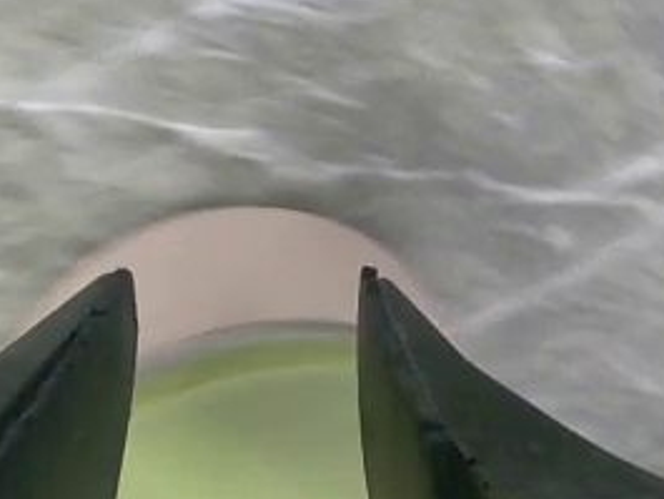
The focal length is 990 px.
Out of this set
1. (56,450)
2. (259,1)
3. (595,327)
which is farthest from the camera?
(595,327)

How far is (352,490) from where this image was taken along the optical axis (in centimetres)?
19.2

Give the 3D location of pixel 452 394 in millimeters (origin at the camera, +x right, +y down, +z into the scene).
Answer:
(12, 14, 100)

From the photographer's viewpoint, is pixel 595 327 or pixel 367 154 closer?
pixel 367 154

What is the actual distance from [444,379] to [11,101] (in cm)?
14.2

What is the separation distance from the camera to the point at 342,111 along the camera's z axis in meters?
0.230

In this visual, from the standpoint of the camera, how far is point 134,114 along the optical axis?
0.218 meters

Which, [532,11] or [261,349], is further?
[532,11]

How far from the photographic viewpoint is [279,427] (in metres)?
0.179

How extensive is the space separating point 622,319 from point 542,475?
0.210 m

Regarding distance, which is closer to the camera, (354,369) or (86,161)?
(354,369)

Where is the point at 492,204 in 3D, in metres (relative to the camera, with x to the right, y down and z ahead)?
(0.040, -0.012, 0.251)

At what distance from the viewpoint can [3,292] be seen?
0.231 m

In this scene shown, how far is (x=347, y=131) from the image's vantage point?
232 mm

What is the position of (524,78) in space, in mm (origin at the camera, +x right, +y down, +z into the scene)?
(46, -41, 236)

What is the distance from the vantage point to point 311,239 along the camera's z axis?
0.780 feet

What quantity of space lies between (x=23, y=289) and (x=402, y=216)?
0.307 feet

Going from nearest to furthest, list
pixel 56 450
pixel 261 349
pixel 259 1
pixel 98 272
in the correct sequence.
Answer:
pixel 56 450
pixel 261 349
pixel 259 1
pixel 98 272

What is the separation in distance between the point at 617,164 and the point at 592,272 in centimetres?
3.1

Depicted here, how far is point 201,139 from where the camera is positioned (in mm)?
224

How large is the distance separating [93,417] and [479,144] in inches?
5.72

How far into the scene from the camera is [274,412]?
177 mm

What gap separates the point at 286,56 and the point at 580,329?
0.116 m
